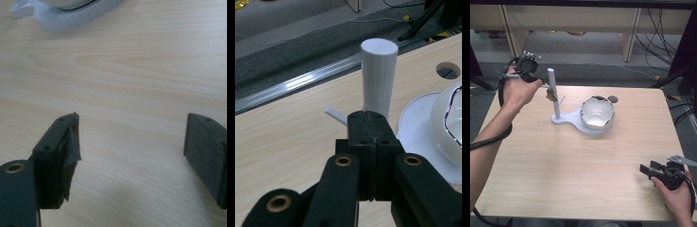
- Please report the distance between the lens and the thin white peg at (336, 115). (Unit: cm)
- About 21 centimeters
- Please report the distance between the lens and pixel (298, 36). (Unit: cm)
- About 159 centimeters
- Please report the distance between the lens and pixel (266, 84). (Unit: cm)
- About 135 centimeters
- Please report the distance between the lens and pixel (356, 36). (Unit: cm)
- About 153 centimeters
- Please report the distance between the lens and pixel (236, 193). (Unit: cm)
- About 33 centimeters
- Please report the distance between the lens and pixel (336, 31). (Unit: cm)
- About 158 centimeters
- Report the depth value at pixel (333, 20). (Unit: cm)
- About 166 centimeters
